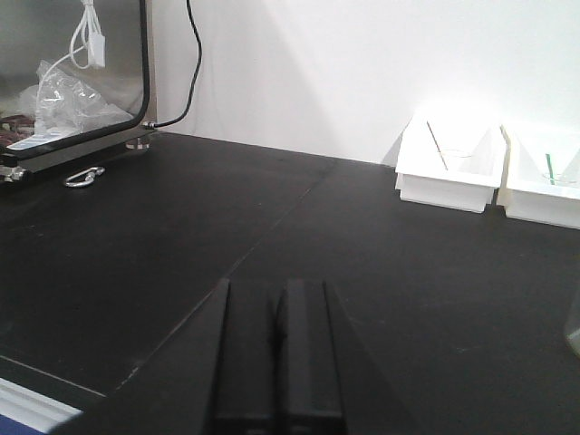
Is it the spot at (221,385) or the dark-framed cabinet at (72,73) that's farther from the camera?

the dark-framed cabinet at (72,73)

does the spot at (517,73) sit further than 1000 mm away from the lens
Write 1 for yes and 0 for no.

0

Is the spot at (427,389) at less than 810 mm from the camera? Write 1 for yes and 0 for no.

1

